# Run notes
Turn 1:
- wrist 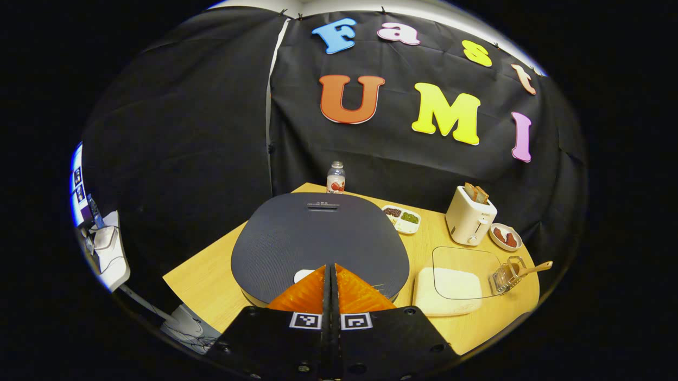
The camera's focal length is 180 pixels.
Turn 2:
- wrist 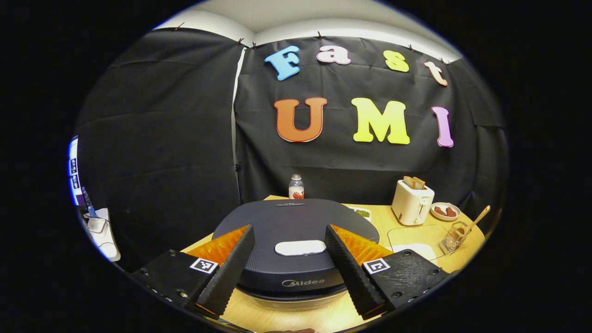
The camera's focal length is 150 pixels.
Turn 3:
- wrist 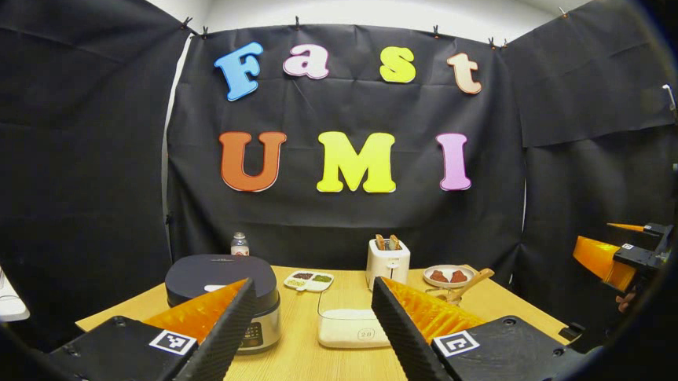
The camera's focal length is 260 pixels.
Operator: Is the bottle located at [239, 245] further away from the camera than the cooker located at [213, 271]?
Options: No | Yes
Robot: Yes
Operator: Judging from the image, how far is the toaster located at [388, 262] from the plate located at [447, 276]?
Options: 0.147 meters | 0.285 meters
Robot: 0.285 meters
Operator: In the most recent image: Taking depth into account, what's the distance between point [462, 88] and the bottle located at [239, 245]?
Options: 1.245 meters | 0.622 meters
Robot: 1.245 meters
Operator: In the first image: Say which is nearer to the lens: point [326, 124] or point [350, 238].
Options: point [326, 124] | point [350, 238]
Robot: point [350, 238]
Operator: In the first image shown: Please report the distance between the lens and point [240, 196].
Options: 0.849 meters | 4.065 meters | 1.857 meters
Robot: 0.849 meters
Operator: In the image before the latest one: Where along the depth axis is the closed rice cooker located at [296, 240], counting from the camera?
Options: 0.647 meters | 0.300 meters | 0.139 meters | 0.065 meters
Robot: 0.139 meters
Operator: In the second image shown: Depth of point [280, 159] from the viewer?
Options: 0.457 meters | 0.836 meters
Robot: 0.836 meters
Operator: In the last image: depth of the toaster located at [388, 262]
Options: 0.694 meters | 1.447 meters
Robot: 0.694 meters
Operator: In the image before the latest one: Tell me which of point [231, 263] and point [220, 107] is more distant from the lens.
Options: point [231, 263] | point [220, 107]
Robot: point [220, 107]
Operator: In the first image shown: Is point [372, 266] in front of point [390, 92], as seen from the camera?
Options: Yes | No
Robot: Yes
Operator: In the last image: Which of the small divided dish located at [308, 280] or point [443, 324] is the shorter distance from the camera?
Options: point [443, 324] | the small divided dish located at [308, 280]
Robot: point [443, 324]
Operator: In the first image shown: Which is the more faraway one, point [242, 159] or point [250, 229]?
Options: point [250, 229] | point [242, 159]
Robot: point [242, 159]
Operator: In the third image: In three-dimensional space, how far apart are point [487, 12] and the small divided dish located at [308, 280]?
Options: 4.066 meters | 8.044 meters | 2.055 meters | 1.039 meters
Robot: 2.055 meters
